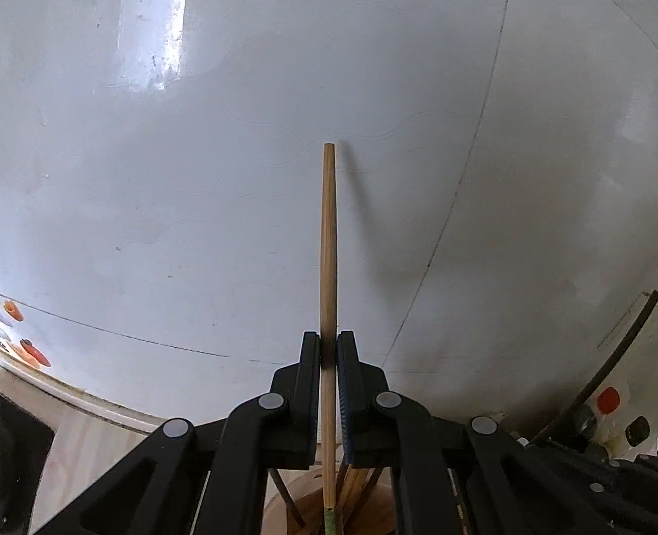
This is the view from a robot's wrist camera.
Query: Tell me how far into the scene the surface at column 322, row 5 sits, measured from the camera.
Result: In this image, the depth of the surface at column 322, row 5 is roughly 0.101 meters.
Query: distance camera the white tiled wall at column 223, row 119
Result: The white tiled wall at column 223, row 119 is at a depth of 0.129 meters.
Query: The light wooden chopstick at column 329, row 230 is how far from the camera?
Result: The z-distance from the camera to the light wooden chopstick at column 329, row 230 is 0.130 meters.
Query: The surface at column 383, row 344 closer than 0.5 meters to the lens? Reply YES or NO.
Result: YES
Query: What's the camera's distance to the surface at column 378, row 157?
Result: From the viewpoint of this photo, the surface at column 378, row 157 is 0.144 meters away.
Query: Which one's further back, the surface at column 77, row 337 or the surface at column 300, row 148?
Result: Between the surface at column 77, row 337 and the surface at column 300, row 148, the greater distance from the camera belongs to the surface at column 77, row 337.
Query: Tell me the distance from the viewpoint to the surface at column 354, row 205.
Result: The z-distance from the camera to the surface at column 354, row 205 is 0.159 meters.
